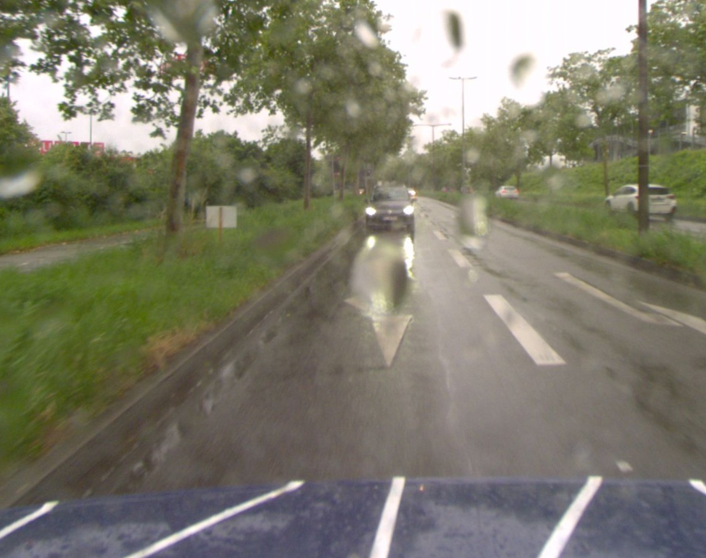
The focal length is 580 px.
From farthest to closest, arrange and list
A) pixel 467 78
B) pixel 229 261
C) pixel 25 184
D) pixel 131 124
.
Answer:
1. pixel 467 78
2. pixel 25 184
3. pixel 131 124
4. pixel 229 261

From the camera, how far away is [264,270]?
10.1 m

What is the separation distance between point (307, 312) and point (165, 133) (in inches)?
265

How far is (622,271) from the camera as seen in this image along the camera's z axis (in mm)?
10297

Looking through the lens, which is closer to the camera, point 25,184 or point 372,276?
point 372,276

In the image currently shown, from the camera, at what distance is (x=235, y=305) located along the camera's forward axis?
24.9 feet

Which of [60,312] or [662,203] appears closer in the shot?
[60,312]

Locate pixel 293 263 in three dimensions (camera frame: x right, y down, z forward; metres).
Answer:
(-1.08, -0.33, 11.18)

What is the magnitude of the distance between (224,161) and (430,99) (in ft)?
48.2

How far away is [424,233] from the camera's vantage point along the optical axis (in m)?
19.8

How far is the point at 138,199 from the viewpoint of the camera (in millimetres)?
25241

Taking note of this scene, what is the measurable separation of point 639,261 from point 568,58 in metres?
32.4

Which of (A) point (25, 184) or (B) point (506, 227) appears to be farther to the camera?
(B) point (506, 227)

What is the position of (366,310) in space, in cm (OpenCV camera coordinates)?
(22, 39, 804)

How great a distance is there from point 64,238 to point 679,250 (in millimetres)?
16375

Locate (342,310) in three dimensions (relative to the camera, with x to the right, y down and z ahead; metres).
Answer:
(-0.10, 0.40, 8.15)

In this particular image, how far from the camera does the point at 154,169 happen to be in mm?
26514

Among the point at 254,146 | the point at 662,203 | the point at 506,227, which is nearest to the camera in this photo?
the point at 506,227

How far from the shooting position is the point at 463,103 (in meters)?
44.5

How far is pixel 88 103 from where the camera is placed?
1234 cm

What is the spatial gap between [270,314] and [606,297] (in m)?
4.72

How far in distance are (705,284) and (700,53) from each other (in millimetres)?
17382

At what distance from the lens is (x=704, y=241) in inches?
420
